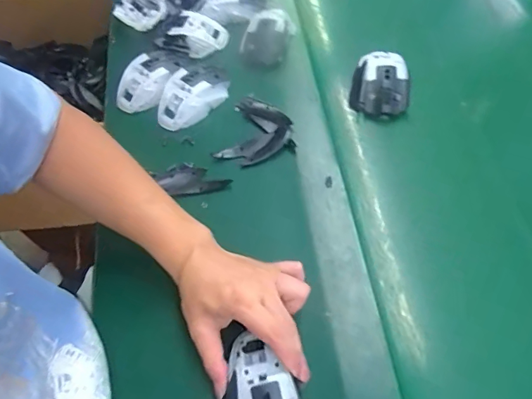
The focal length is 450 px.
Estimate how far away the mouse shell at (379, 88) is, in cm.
58.4
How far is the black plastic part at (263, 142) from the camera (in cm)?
56.6
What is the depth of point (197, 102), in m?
0.585
